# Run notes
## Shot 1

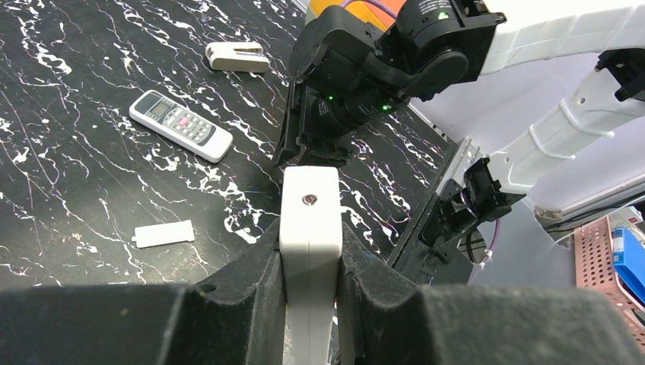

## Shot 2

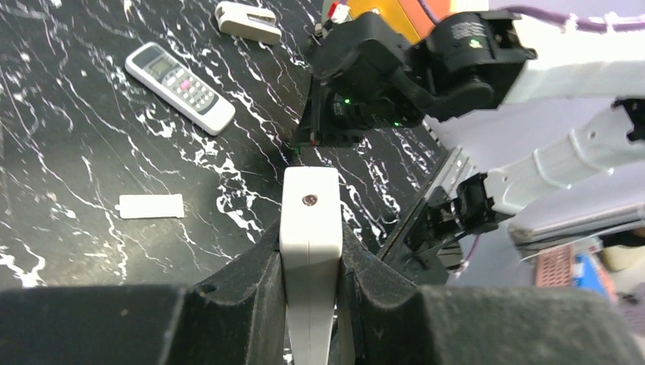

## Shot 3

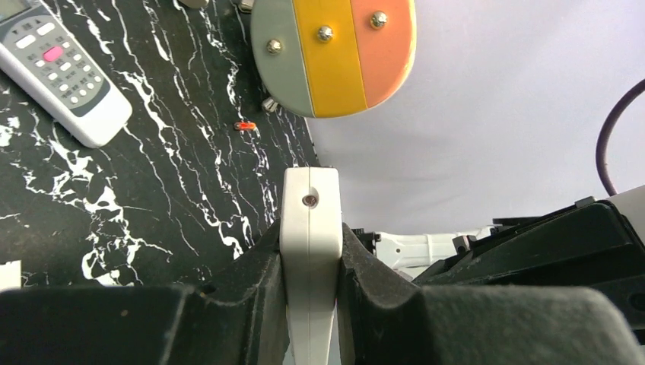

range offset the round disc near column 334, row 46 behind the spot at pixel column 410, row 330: 41 cm
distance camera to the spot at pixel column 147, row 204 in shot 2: 34 cm
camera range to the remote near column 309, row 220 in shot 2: 10 cm
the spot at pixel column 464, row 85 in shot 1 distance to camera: 75 cm
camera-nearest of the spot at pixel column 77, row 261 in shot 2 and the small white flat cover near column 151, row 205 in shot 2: the spot at pixel column 77, row 261 in shot 2
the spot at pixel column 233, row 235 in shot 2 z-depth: 39 cm
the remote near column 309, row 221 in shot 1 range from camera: 10 cm
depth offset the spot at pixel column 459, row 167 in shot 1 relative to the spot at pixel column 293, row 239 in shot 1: 64 cm
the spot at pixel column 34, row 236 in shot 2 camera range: 28 cm
